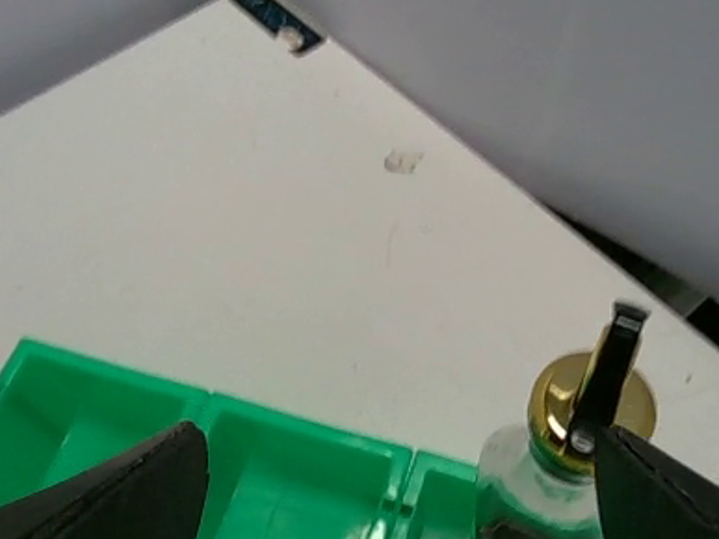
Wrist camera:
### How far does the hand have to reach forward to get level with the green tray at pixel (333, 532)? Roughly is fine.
0.12 m

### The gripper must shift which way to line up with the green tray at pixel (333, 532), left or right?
left

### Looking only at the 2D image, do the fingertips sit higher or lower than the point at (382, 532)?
higher

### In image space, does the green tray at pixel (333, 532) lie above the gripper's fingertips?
no

